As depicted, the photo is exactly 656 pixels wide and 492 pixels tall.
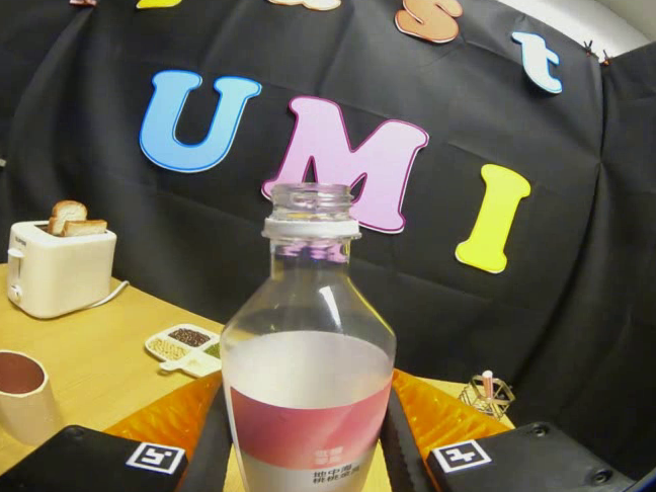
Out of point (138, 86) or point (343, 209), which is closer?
point (343, 209)

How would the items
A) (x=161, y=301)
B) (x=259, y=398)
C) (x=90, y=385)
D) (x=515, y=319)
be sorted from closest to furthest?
(x=259, y=398), (x=90, y=385), (x=161, y=301), (x=515, y=319)

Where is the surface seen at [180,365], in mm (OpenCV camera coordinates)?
(-214, 206, 426)

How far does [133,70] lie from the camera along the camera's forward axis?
0.737 m

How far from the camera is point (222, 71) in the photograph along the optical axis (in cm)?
73.4

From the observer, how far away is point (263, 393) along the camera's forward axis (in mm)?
94

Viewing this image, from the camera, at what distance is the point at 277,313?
102 mm

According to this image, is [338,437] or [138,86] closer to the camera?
[338,437]

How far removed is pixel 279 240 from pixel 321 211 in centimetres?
1.7

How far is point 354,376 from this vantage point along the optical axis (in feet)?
0.318

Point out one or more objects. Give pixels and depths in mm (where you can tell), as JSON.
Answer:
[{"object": "uncapped bottle", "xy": [307, 393], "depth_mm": 92}, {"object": "small tray", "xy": [183, 349], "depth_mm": 476}, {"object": "toaster", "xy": [61, 265], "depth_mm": 437}, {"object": "cup", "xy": [15, 395]}]

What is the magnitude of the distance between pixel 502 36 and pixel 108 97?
122.5cm

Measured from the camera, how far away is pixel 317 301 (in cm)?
10.3

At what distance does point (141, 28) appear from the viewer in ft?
2.351

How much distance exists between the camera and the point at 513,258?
753 mm

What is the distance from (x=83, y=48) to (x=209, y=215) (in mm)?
925

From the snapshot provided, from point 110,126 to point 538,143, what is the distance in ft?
3.965

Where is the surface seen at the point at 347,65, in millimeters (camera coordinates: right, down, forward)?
(56, -524, 725)
